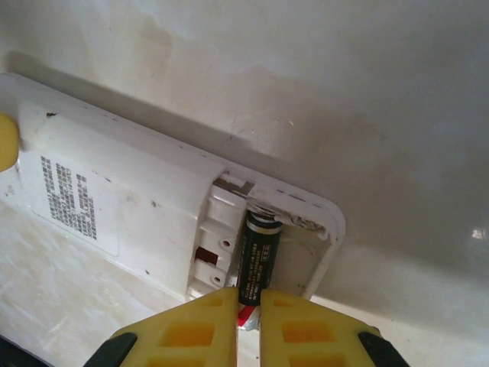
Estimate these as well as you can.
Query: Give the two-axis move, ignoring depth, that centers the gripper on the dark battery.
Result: Right 0.004m; up 0.026m
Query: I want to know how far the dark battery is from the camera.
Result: About 0.079m
